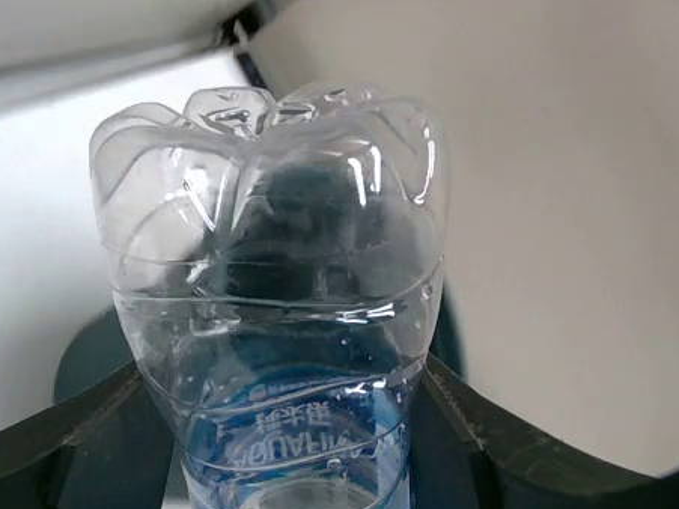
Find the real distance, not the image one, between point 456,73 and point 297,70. About 20.6 centimeters, straight-line.
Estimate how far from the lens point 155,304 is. Depth: 13.2 centimeters.
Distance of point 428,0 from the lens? The camera is 64.2 centimeters from point 428,0.
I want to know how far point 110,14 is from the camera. About 52.3 centimeters.
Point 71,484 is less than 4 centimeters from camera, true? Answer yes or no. No.
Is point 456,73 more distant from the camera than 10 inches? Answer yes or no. Yes.
